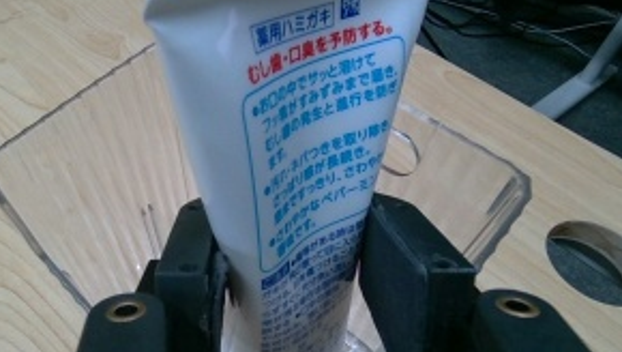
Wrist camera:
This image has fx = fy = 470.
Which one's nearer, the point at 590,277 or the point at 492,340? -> The point at 492,340, it seems.
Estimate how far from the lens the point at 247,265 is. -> The point at 247,265 sits about 79 mm away.
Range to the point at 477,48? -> That's 1672 mm.
